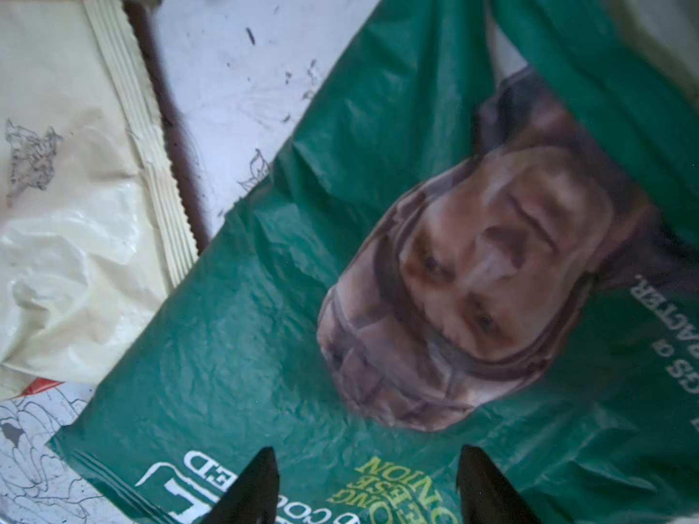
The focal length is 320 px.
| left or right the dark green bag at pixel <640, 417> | right |
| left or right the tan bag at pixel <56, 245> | left |
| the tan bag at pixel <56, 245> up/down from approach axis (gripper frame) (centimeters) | 4 up |
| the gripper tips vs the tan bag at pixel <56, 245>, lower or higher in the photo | lower |
